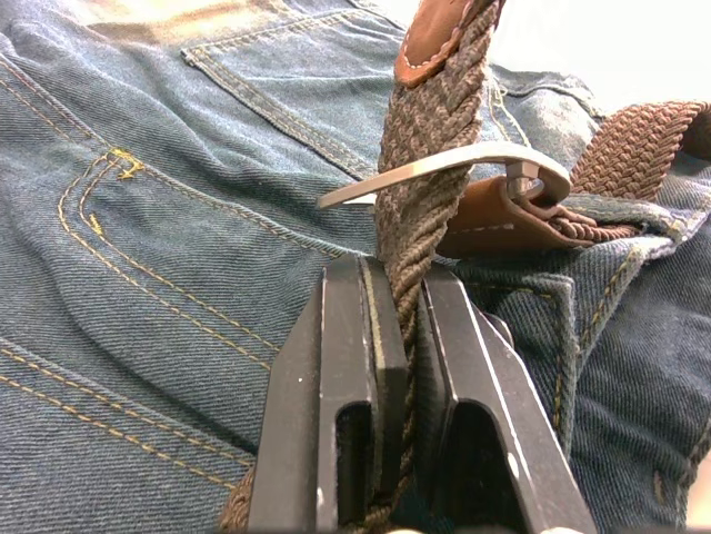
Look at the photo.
[INFO] distance from camera to the silver buckle @ x=448, y=158: 7.0 centimetres.
[INFO] est. distance the point at x=52, y=162 to the silver buckle @ x=448, y=158: 16.5 centimetres.
[INFO] distance from camera to the point at x=387, y=425: 6.1 centimetres.
[INFO] the point at x=502, y=225 camera range: 8.8 centimetres.
[INFO] depth of the point at x=129, y=117: 19.0 centimetres.
